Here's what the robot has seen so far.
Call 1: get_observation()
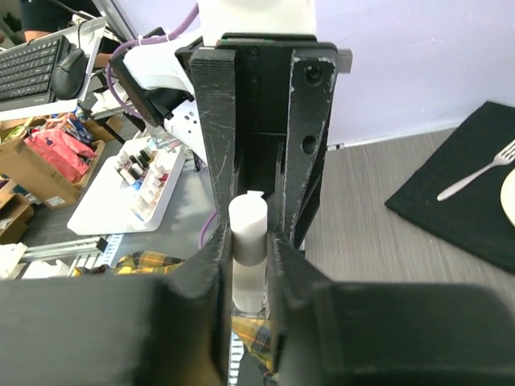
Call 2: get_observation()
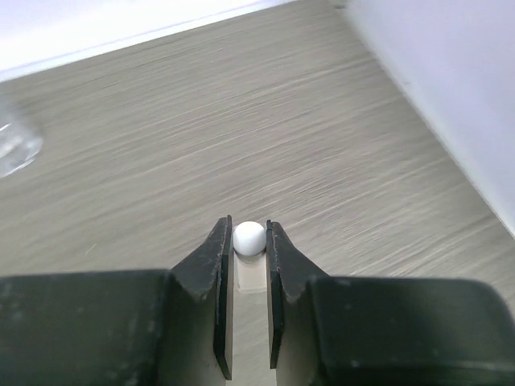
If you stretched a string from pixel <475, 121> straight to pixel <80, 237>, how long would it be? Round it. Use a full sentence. The distance separating pixel <475, 121> and pixel <80, 237> is roughly 18 inches.
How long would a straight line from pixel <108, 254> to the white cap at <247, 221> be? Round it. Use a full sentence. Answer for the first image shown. The distance of pixel <108, 254> from the white cap at <247, 221> is about 29 inches.
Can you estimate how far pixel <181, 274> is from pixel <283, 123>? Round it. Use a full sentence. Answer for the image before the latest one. A string stretched from pixel <283, 123> to pixel <181, 274> would measure 5 inches.
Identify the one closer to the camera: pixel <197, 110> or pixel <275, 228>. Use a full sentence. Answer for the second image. Between pixel <275, 228> and pixel <197, 110>, the nearer to the camera turns out to be pixel <275, 228>.
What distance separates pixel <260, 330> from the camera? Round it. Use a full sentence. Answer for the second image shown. In camera coordinates, pixel <260, 330> has a depth of 12 inches.
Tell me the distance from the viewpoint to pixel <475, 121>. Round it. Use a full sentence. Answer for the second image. Along the camera's viewing axis, pixel <475, 121> is 15 inches out.
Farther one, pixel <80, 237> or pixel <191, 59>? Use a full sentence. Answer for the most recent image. Measured from the camera, the farther of pixel <80, 237> and pixel <191, 59> is pixel <191, 59>.
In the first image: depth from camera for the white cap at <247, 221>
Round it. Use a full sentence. From the lens, the white cap at <247, 221> is about 5 inches away.
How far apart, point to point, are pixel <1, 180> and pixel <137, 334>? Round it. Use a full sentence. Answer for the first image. In the real scene, pixel <1, 180> and pixel <137, 334> are separated by 116 inches, point to point.
